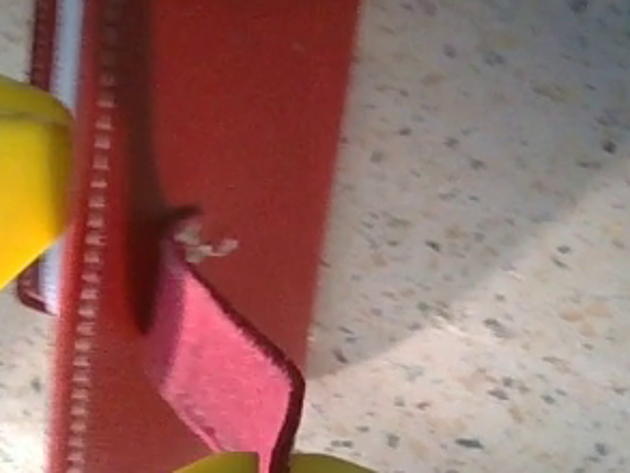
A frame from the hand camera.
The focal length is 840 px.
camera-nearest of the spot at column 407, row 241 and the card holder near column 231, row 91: The card holder near column 231, row 91
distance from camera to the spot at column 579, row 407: 0.178 m
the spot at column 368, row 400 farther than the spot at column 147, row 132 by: 0.076 m
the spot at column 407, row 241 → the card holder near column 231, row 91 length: 0.061 m
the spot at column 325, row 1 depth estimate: 0.158 m
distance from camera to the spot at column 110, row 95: 0.113 m
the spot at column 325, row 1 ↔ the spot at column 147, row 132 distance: 0.054 m
